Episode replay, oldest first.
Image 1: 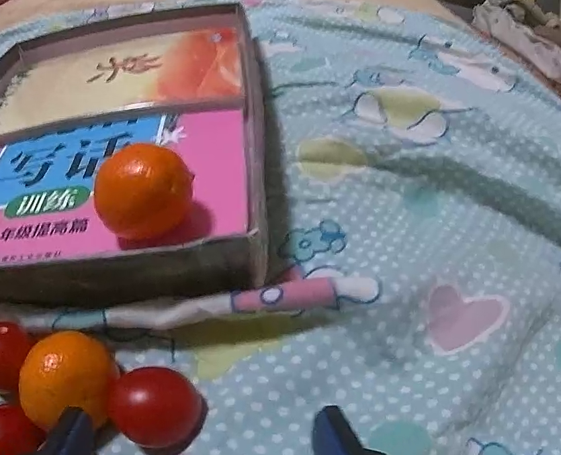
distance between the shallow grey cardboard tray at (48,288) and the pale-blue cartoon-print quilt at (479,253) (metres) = 0.189
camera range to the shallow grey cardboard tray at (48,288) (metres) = 0.136
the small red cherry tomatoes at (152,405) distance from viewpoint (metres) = 0.113
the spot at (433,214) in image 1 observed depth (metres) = 0.202
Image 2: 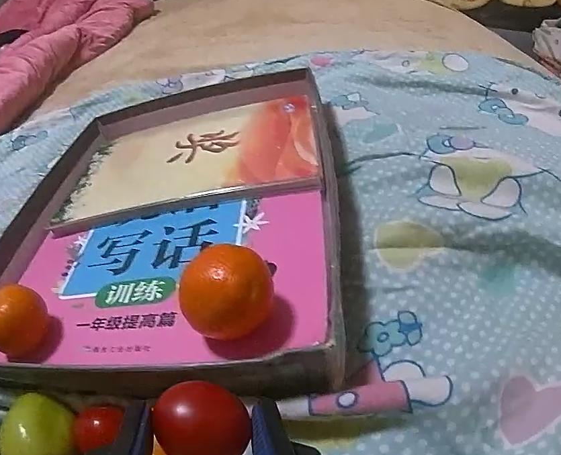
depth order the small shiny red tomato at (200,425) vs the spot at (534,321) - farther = spot at (534,321)
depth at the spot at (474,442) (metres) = 0.125
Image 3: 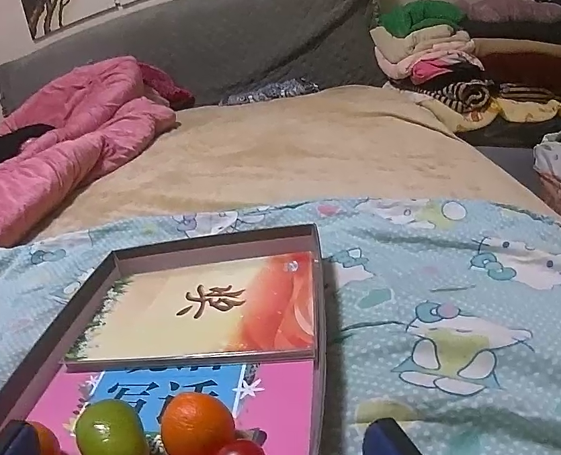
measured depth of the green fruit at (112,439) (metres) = 0.178
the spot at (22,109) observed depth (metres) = 1.692
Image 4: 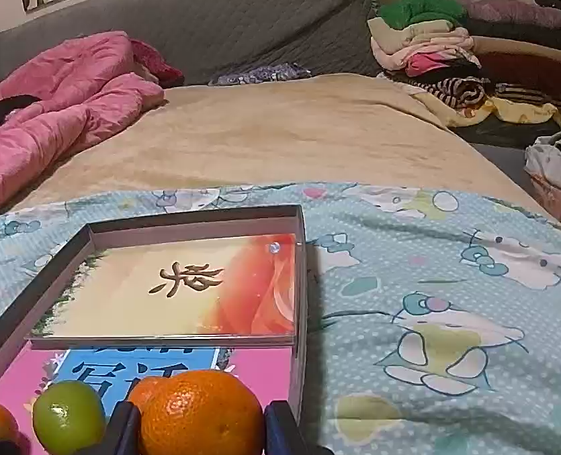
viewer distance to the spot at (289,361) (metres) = 0.243
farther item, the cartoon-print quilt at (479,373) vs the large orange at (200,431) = cartoon-print quilt
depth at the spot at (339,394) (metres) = 0.209
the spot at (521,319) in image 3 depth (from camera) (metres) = 0.268
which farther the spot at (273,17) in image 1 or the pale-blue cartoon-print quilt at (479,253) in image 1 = spot at (273,17) in image 1
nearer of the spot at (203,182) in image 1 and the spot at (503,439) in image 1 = spot at (503,439) in image 1
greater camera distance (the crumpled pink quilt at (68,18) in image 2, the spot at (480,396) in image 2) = crumpled pink quilt at (68,18) in image 2
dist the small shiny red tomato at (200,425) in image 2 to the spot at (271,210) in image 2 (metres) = 0.162
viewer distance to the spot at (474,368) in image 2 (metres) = 0.137
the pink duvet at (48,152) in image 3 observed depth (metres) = 0.849
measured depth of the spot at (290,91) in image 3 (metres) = 1.773
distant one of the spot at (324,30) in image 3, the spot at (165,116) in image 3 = spot at (324,30) in image 3
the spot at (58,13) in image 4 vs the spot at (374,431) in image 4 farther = spot at (58,13) in image 4
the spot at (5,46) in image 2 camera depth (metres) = 1.120
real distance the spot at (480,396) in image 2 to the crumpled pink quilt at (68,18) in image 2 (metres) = 1.577
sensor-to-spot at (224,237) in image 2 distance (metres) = 0.237
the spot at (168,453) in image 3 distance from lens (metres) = 0.188
